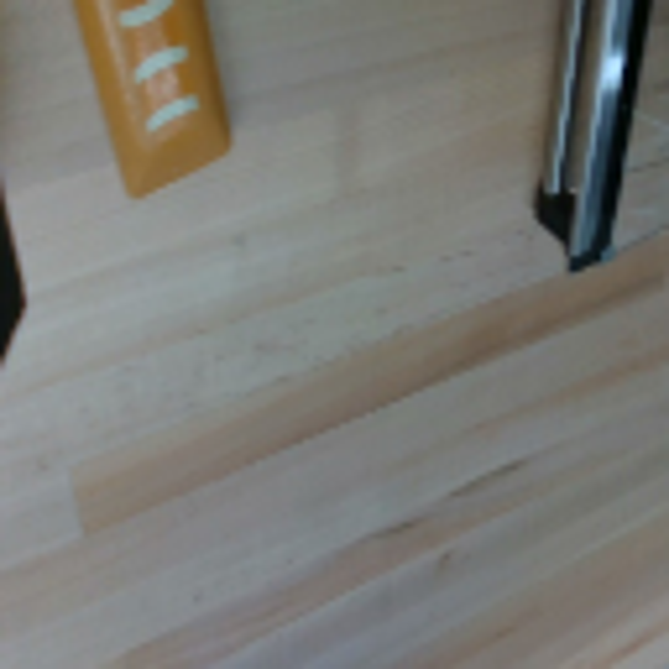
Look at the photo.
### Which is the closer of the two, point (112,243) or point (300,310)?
Of point (112,243) and point (300,310), the lower depth value goes to point (112,243).

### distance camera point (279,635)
Point (279,635) sits 17.4 in from the camera.

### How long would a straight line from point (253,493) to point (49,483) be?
The straight-line distance between point (253,493) and point (49,483) is 4.4 in.

